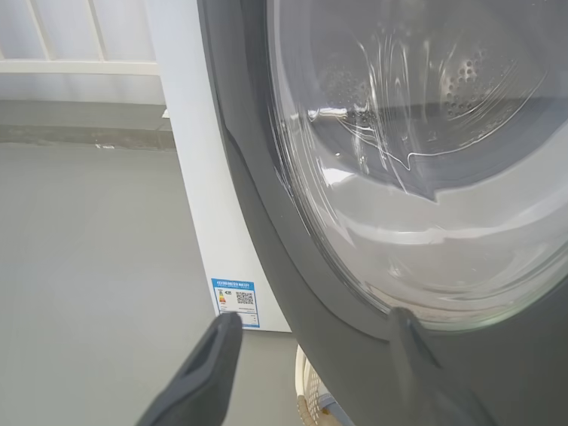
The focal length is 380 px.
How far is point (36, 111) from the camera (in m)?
1.22
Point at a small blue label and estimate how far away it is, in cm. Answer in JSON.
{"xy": [233, 291], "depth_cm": 56.5}
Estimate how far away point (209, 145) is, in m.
0.43
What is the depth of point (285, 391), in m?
0.56
